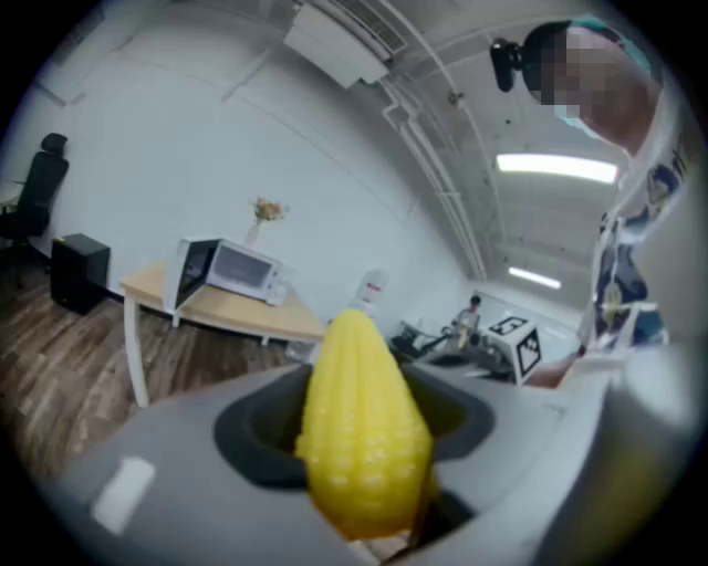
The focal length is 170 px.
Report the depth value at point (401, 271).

Roughly 2.68 m.

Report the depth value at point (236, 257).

Roughly 0.76 m.

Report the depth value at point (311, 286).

Roughly 1.83 m.

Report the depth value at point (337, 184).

Roughly 1.64 m.

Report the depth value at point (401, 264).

Roughly 2.63 m.

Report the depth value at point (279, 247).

Roughly 1.49 m.

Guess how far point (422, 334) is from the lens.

About 2.99 m from the camera.

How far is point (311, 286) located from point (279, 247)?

0.56 m or so.

